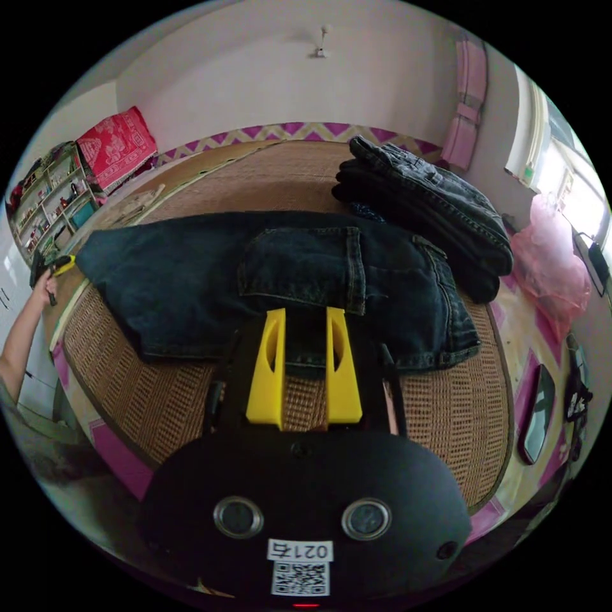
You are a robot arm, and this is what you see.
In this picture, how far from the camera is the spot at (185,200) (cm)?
Approx. 47.4 cm.

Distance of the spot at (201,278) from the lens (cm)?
Approx. 24.7 cm.

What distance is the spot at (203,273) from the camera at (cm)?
Approx. 25.3 cm.

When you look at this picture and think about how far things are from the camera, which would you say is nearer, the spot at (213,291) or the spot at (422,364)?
The spot at (422,364).

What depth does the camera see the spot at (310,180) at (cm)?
Approx. 50.8 cm.

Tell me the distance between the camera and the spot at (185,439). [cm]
Approx. 15.0 cm.

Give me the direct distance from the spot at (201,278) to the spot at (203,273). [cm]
Approx. 1.2 cm.

